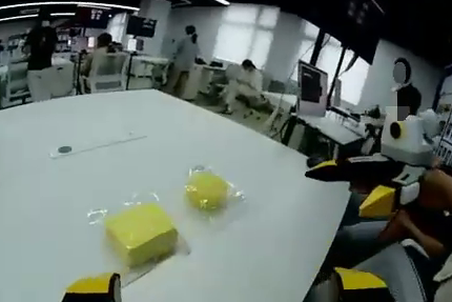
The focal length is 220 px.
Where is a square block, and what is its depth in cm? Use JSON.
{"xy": [141, 234], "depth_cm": 27.7}
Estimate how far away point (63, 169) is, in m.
0.398
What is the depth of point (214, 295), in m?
0.265
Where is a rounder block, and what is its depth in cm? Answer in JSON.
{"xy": [206, 192], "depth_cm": 40.4}
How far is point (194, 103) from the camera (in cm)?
419.6
